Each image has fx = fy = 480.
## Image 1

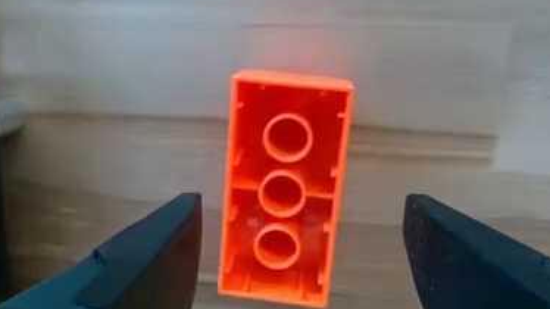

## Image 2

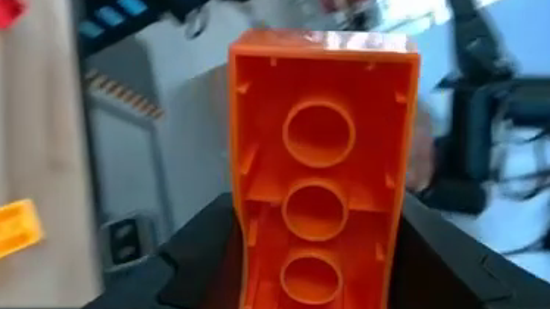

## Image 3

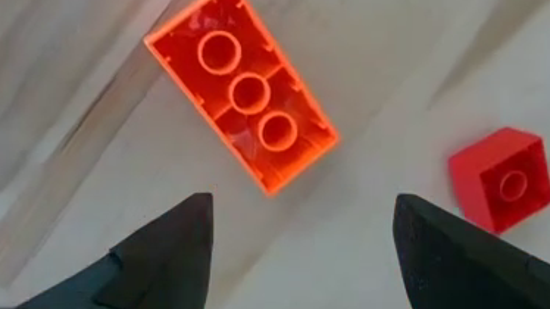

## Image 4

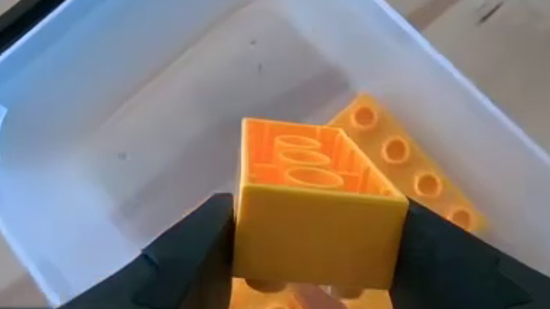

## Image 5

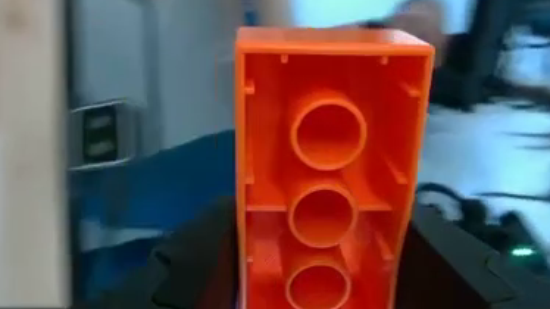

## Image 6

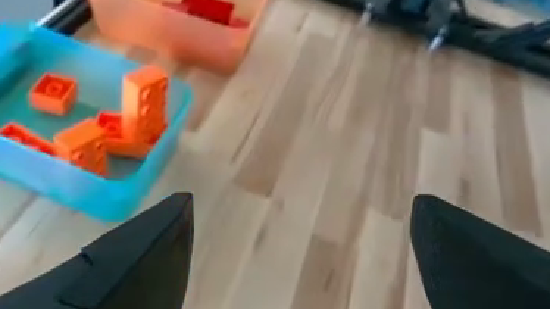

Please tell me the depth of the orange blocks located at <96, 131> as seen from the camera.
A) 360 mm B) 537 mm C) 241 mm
A

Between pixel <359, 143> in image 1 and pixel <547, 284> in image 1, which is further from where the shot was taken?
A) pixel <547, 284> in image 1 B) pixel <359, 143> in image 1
B

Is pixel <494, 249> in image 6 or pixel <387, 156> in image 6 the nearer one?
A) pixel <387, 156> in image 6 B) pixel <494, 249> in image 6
B

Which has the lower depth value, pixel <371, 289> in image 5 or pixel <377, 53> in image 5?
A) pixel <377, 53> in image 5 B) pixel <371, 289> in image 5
A

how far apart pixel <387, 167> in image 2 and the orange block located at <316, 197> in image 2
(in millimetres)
15 mm

